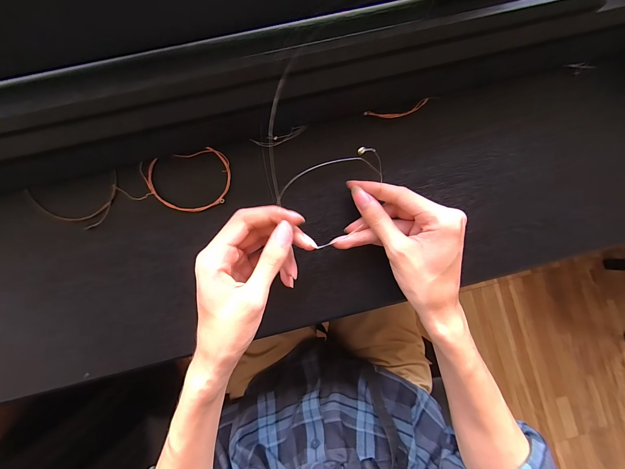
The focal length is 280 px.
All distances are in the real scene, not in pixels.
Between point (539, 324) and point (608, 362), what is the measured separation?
27.5cm

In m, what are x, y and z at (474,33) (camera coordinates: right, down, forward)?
(0.127, -0.158, 0.220)

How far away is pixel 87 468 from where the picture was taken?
65.9cm

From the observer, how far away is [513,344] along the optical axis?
101.7 cm

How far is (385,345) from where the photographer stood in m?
0.45

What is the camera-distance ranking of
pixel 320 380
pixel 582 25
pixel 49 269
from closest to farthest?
pixel 582 25 < pixel 49 269 < pixel 320 380

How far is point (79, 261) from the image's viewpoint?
27.1cm

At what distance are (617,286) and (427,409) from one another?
115.8 centimetres

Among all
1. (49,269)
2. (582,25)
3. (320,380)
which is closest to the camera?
(582,25)

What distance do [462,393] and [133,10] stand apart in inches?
24.92

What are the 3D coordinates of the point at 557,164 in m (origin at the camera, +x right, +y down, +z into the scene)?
(0.264, -0.076, 0.301)

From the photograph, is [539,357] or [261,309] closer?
[261,309]

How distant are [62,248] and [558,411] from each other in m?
1.47

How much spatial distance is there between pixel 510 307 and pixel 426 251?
105.2 centimetres

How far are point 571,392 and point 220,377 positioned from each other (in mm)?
1342

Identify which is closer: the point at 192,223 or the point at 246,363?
the point at 192,223

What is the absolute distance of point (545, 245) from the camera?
315 millimetres

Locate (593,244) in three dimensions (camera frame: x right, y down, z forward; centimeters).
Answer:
(31.8, 1.1, 31.7)

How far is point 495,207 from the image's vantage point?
0.30 m

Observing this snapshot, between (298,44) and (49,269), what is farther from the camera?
(49,269)

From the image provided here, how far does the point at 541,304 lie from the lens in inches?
40.35

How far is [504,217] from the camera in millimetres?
302

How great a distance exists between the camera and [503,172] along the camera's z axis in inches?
11.76
